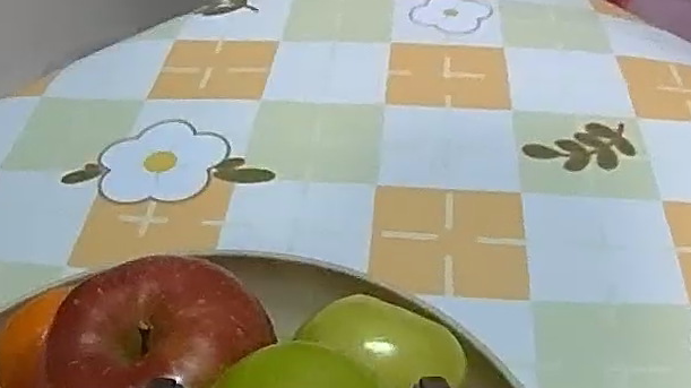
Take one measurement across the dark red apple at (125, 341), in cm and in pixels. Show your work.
True span ~ 5.4 cm
Opposite edges: (44, 375), (249, 292)
Span in pixels = sqrt((249 - 44)**2 + (375 - 292)**2) = 221 px
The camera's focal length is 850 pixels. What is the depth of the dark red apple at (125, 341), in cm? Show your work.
Depth = focal length * true span / span in pixels = 850 * 5.4 / 221 = 20.8 cm
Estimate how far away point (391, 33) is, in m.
0.416
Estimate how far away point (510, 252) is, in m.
0.290
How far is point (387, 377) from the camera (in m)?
0.199
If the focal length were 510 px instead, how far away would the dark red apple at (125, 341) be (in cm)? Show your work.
Depth = focal length * true span / span in pixels = 510 * 5.4 / 221 = 12.5 cm
